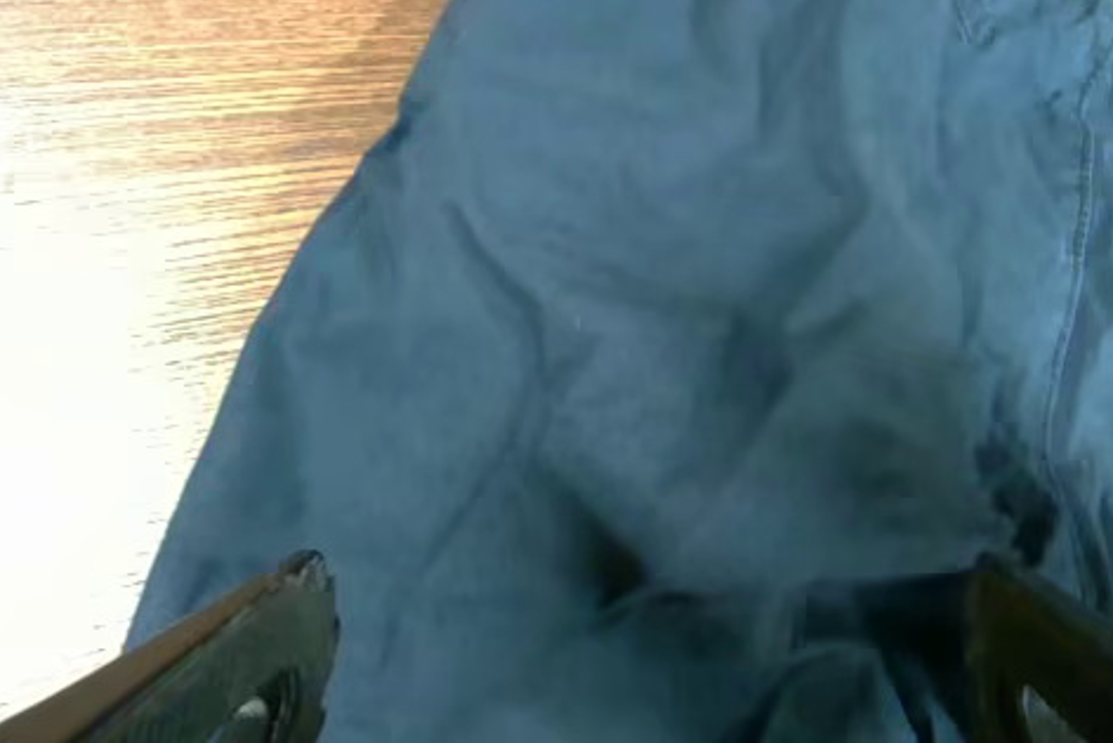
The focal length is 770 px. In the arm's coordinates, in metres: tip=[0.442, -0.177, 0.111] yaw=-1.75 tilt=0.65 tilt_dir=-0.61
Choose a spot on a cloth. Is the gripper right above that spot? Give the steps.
Cloth: at (852, 262)
Going straight down, the gripper lands at: (525, 495)
Error right in the picture ≈ 0.095 m
Error up in the picture ≈ 0.067 m
Picture right, in the arm's axes = (cos(yaw), sin(yaw)) = (cos(-1.75), sin(-1.75)) = (-0.178, -0.984)
Picture up, in the arm's axes = (-sin(yaw), cos(yaw)) = (0.984, -0.178)
Move = error right × picture right + error up × picture up = 0.095 × (-0.178, -0.984) + 0.067 × (0.984, -0.178) = (0.049, -0.105) m
Goal = tip + move = (0.442, -0.177) + (0.049, -0.105) = (0.491, -0.282) m
Length of the move = √(0.049² + (-0.105)²) = 0.116 m
Lined up (within 0.02 m)? 0.116 ≥ 0.02, so no
